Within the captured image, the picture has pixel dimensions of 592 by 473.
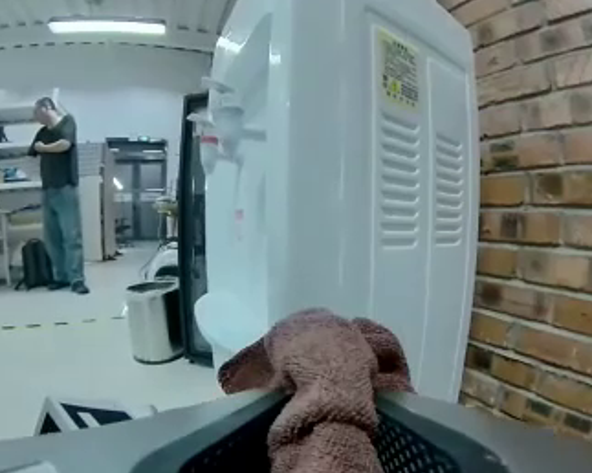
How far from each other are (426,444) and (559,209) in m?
0.448

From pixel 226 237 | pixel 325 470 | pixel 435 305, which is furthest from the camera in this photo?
pixel 226 237

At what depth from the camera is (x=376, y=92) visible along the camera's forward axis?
0.218 metres

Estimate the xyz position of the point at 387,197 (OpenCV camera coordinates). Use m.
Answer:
(0.079, -0.035, 0.231)

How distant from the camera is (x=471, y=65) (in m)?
0.293

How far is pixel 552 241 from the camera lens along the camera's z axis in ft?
1.039

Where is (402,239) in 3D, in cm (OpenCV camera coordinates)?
(9.8, 0.2, 24.3)

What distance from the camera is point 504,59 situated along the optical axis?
35.8 cm

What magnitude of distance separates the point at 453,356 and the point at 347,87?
33.8 cm

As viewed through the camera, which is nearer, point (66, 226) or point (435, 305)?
point (435, 305)

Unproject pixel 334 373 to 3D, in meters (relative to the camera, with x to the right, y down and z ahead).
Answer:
(0.012, 0.043, 0.081)

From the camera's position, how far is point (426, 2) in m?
0.244

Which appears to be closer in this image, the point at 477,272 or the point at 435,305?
the point at 435,305

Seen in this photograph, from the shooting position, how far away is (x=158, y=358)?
105.4 centimetres

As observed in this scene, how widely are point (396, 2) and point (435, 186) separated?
0.644 ft

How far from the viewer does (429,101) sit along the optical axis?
0.253m

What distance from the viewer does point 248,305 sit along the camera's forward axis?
0.339 meters

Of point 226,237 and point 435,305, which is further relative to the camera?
point 226,237

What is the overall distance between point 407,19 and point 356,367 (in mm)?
321

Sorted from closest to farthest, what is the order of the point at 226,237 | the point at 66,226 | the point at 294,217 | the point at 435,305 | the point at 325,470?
the point at 325,470 → the point at 294,217 → the point at 435,305 → the point at 226,237 → the point at 66,226

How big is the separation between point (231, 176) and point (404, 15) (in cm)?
30.1

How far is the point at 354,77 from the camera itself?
0.677ft

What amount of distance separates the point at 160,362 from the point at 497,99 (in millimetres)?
1385
